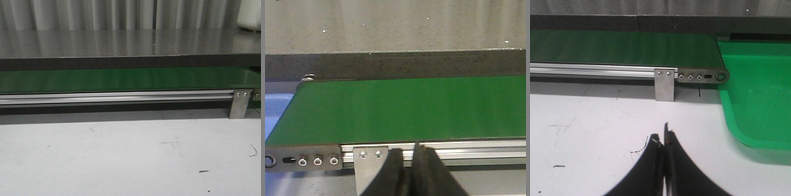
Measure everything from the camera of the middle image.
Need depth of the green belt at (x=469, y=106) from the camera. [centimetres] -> 39.2 cm
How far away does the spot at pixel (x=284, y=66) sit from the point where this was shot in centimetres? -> 50.9 cm
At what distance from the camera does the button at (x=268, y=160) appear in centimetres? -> 33.5 cm
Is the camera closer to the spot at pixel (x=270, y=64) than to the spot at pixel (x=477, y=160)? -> no
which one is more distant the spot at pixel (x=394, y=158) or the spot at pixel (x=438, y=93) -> the spot at pixel (x=438, y=93)
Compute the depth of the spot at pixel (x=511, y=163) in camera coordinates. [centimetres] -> 34.4 cm
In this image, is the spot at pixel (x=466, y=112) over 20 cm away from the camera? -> yes
